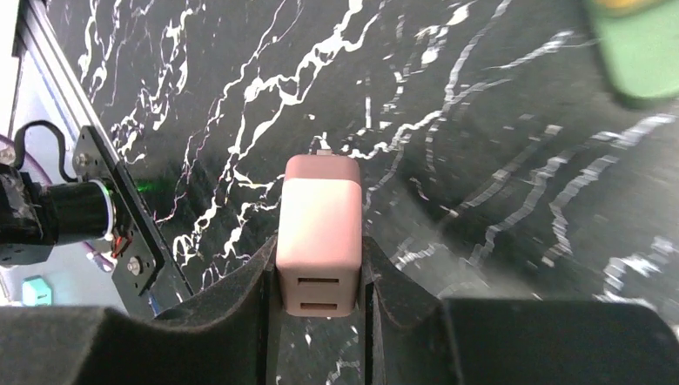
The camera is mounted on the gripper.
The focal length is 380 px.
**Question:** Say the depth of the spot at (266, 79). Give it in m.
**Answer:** 0.260 meters

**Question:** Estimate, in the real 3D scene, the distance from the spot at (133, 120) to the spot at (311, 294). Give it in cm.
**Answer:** 32.9 centimeters

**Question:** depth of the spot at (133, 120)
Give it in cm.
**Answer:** 37.3 centimeters

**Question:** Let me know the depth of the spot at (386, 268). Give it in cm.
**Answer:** 10.4 centimeters

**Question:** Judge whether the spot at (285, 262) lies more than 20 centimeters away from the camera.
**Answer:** No

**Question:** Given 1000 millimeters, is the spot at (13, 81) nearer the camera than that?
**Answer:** Yes

